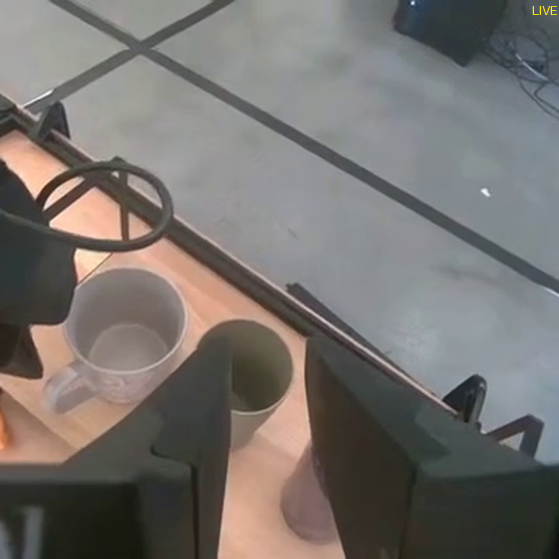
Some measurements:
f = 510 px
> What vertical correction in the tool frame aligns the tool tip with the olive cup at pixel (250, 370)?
Down by 6.0 inches.
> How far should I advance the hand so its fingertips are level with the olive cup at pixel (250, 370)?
10.2 inches.
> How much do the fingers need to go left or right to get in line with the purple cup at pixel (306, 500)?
Right by 2.0 inches.
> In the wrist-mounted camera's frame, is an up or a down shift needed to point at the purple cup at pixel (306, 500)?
Down.
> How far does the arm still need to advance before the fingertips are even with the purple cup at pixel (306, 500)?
8.7 inches.
